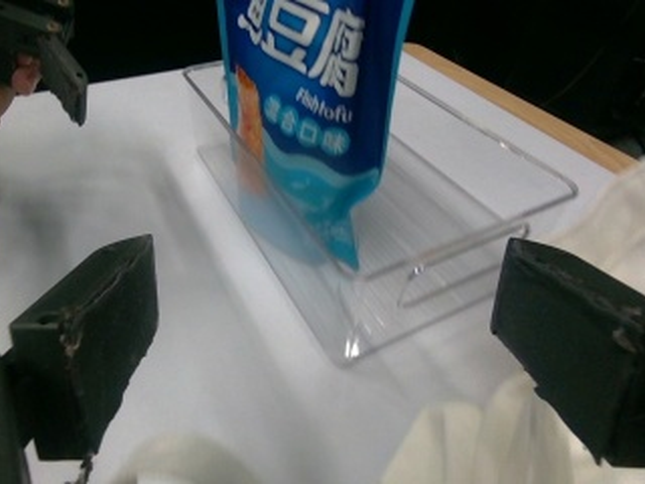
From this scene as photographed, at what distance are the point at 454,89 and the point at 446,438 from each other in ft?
1.433

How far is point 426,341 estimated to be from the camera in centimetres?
27.0

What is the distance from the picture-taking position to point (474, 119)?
0.477m

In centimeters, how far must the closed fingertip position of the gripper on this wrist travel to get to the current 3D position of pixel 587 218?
10.6

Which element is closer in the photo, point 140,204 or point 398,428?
point 398,428

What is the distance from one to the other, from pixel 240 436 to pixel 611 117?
180.8 centimetres

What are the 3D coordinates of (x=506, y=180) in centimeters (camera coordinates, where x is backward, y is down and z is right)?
(-39.8, -5.4, 15.9)

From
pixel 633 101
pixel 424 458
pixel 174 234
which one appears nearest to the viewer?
pixel 424 458

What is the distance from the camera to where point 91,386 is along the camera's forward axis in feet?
0.216

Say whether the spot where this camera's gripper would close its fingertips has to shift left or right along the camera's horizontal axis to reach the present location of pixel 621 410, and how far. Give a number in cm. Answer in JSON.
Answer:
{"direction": "right", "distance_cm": 4.6}

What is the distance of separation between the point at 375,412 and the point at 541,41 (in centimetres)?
157.4

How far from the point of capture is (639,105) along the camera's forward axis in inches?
66.76

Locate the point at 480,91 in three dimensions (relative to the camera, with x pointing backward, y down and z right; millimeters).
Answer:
(-564, -187, 195)

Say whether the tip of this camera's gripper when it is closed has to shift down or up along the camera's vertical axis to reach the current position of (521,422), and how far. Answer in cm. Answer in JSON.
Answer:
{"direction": "down", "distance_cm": 6.7}

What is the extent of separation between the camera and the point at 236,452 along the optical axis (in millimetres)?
214

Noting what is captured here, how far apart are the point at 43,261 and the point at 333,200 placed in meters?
0.213

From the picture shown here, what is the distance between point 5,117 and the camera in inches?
16.81

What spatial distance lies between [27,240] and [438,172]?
1.119 feet

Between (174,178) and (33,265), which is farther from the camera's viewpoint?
(174,178)

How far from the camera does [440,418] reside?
0.204m

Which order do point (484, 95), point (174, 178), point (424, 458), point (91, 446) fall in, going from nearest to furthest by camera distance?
point (91, 446) < point (424, 458) < point (174, 178) < point (484, 95)

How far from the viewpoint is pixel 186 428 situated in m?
0.220

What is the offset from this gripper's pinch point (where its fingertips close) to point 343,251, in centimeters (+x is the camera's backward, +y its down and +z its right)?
(-17.5, -0.1, 1.5)

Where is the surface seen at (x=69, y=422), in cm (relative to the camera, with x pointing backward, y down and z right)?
(-6.3, 2.8, -3.9)

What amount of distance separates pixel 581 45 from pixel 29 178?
1.576 meters

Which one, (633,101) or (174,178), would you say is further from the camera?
(633,101)

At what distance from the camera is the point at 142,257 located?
8.5 cm
